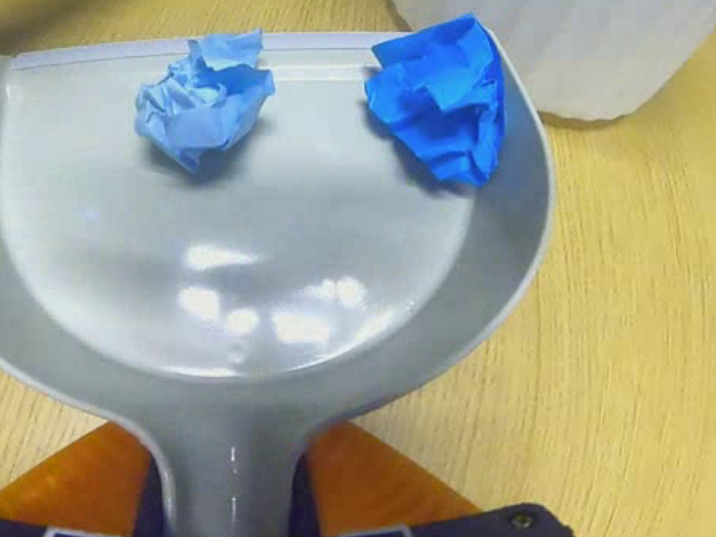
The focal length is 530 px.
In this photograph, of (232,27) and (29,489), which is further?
(232,27)

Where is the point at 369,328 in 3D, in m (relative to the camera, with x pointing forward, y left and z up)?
(0.161, -0.004, -0.021)

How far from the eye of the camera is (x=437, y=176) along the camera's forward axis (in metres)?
0.17

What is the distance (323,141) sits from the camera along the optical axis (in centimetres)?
17.4

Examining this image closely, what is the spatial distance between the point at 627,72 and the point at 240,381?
0.21m

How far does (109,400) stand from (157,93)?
0.361ft

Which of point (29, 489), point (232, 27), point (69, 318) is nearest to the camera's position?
point (29, 489)

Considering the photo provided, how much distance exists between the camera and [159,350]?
0.488ft

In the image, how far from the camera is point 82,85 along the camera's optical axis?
0.16m

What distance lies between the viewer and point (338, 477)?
11.0 centimetres

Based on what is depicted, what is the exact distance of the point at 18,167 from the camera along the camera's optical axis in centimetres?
15.3

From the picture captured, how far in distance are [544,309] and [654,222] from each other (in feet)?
0.29

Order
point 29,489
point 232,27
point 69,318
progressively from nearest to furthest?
point 29,489
point 69,318
point 232,27

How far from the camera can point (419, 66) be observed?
0.538 feet

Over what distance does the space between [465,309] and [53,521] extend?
12.3 cm

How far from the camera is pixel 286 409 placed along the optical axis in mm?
136

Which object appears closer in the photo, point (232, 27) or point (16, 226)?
point (16, 226)

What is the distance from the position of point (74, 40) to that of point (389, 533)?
0.26 meters

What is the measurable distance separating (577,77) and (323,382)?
178 mm

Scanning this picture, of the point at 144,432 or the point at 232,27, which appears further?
the point at 232,27

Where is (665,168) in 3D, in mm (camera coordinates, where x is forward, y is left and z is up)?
(242, -174, 51)

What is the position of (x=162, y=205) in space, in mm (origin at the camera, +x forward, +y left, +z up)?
(161, 66, 23)

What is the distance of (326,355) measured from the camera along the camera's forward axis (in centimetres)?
15.7
